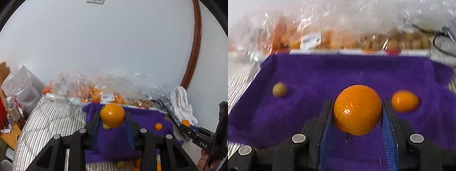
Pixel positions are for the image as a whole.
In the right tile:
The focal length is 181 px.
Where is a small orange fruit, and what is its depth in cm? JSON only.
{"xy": [405, 101], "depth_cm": 24.9}
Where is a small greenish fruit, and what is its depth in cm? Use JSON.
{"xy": [280, 89], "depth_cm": 30.6}
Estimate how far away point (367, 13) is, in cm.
39.6
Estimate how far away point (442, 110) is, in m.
0.216
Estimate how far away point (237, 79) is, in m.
0.383
